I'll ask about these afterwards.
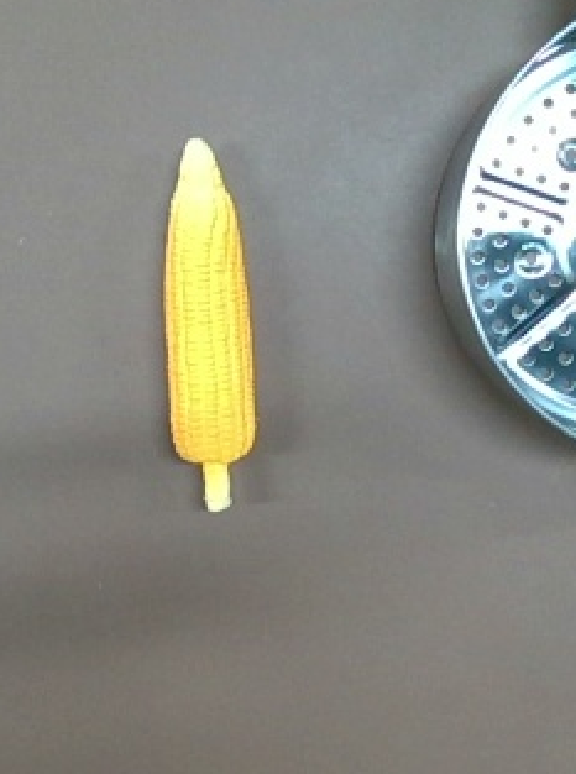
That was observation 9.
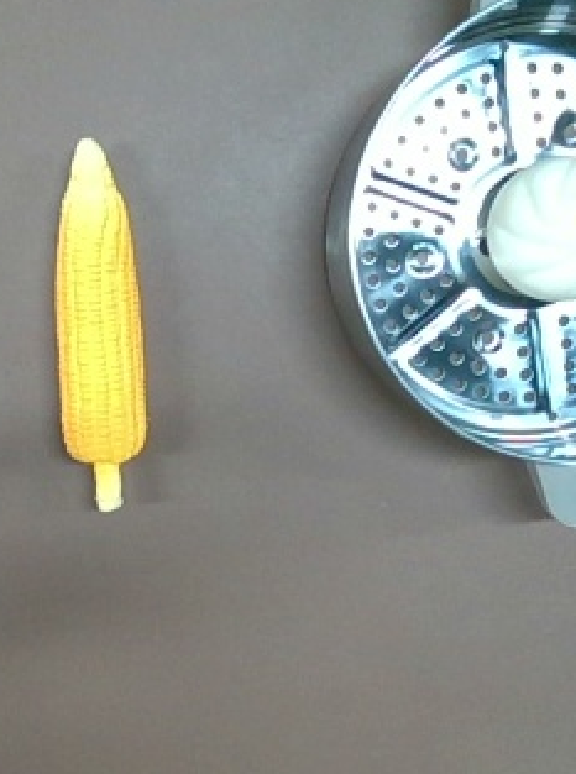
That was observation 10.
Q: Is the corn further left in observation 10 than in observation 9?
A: Yes
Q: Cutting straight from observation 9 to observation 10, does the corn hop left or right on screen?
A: Left
